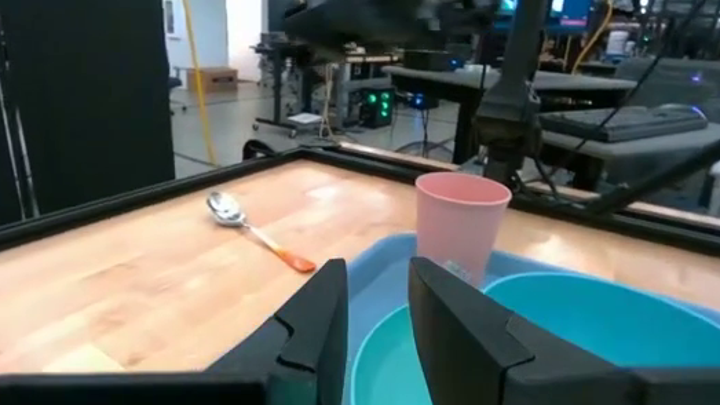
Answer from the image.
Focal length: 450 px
Please report the distance between the lens and the tray at (373,269). Give it in m. Answer: 0.448 m
Assess if the surface at (581,28) is at a larger distance from the camera than the surface at (77,159). (Y/N) Answer: N
Depth check: which is nearer the camera, the surface at (532,44) or the surface at (135,0)? Answer: The surface at (532,44)
Give the depth of the surface at (260,214) relative to the camera. Give it in m. Answer: 0.585 m
Of the two, the surface at (269,346) and the surface at (92,17), which one is farther back? Answer: The surface at (92,17)
Between the surface at (135,0) and the tray at (373,269), what's the distance (m)? Answer: 2.539 m
